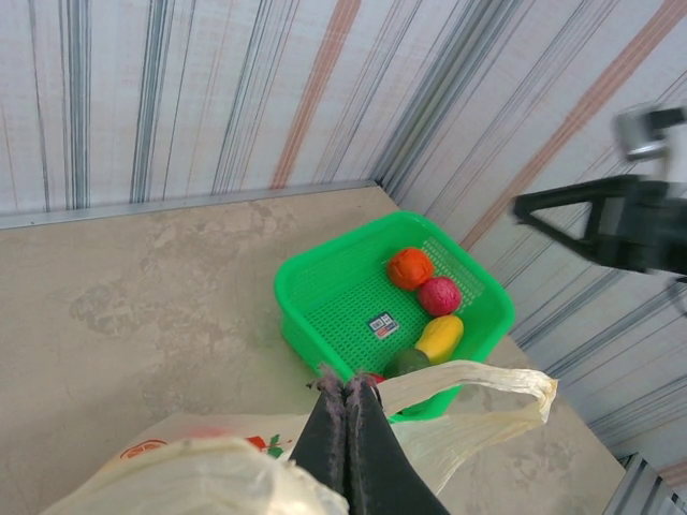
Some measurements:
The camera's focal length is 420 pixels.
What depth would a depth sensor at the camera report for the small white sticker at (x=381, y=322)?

671 mm

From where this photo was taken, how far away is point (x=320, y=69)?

677 mm

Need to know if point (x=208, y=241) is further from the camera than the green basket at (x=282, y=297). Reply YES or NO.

YES

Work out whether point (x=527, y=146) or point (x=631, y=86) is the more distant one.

point (x=527, y=146)

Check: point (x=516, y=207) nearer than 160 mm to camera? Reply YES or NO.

NO

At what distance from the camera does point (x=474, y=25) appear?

772 mm

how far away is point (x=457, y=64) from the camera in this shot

818 mm

